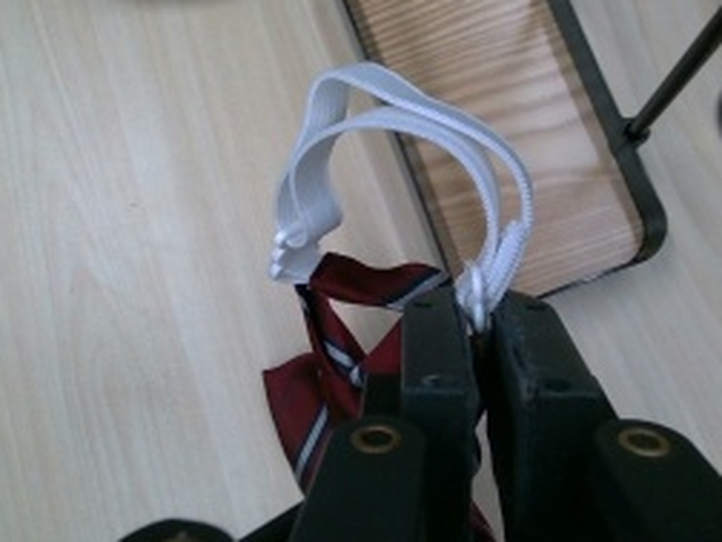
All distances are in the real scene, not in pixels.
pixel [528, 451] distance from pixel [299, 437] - 0.21m
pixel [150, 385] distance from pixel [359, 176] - 0.14m
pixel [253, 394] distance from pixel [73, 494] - 0.09m
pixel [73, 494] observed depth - 0.28m
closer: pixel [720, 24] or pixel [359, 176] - pixel [720, 24]
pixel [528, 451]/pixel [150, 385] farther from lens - pixel [150, 385]
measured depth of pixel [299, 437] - 0.27m
